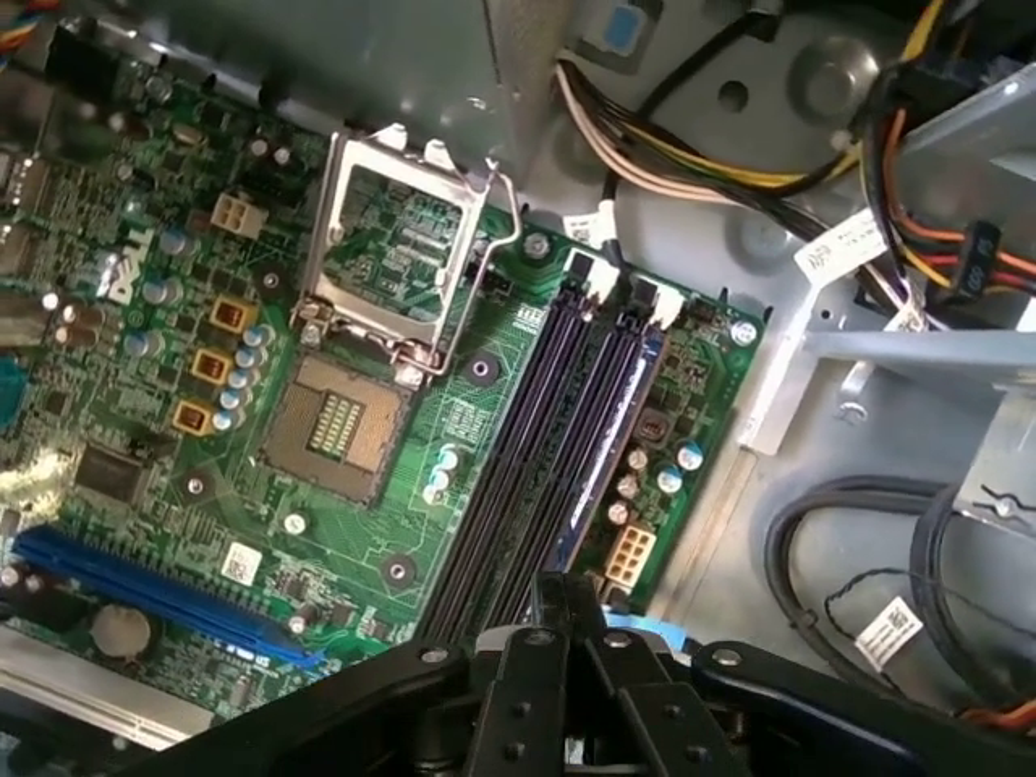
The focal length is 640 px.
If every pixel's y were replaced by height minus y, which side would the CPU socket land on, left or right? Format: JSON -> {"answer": "left"}
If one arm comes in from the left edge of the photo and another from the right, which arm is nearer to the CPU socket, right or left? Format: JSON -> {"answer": "left"}
